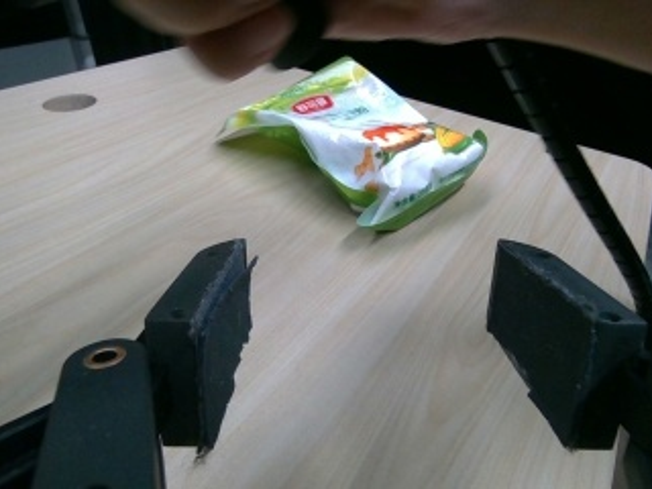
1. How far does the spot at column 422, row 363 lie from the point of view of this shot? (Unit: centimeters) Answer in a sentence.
The spot at column 422, row 363 lies at roughly 21.6 centimeters from the camera.
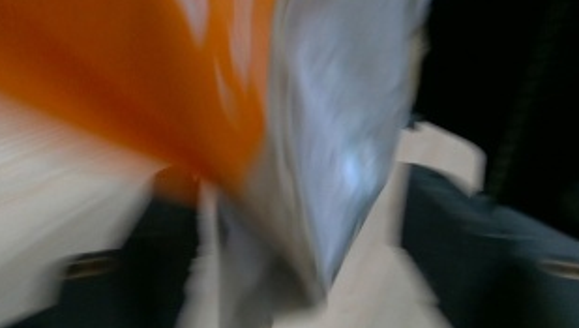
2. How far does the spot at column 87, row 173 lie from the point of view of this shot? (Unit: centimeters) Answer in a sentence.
The spot at column 87, row 173 lies at roughly 25.3 centimeters from the camera.
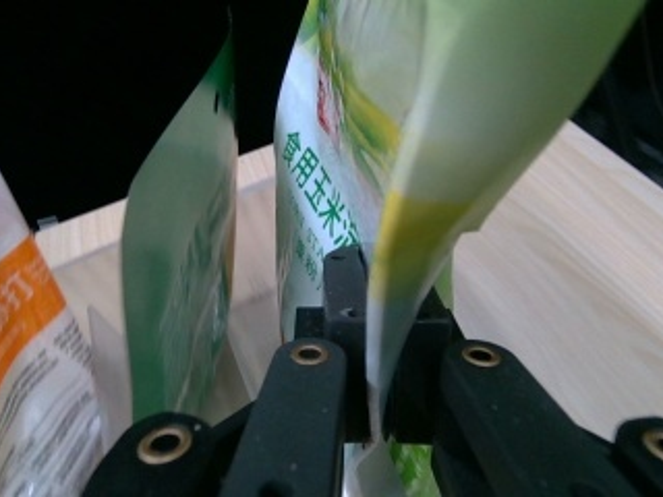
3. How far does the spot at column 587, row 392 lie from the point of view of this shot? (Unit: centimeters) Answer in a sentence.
The spot at column 587, row 392 lies at roughly 26.8 centimeters from the camera.
